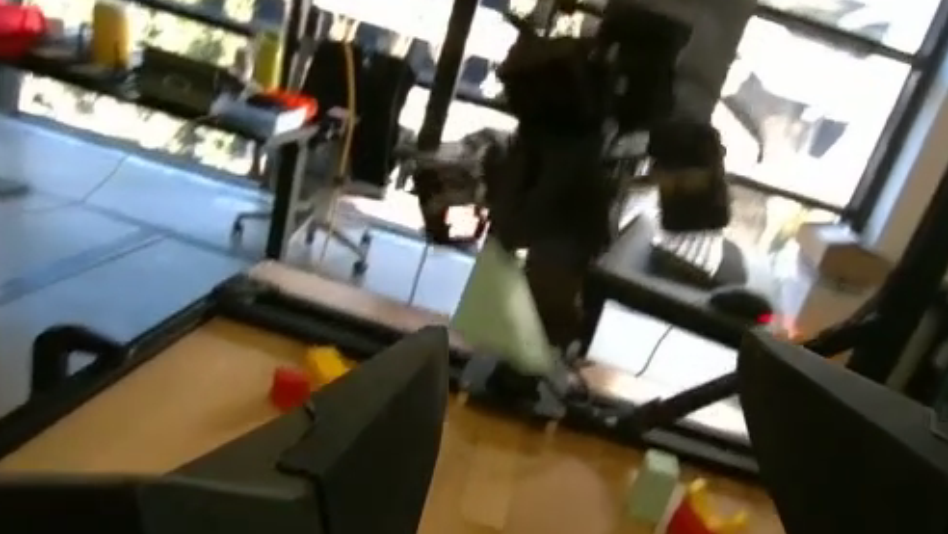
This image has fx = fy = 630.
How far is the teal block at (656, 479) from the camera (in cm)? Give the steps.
Real span ≈ 7.4 cm
Edge pixels: (638, 519), (669, 453)
Span in pixels = √((669 - 638)² + (519 - 453)²) = 73 px
Depth = focal length · real span / span in pixels = 630 · 7.4 / 73 = 63.9 cm
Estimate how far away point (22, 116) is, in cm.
359.0
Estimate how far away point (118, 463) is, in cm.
49.8
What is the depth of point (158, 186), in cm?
352.8
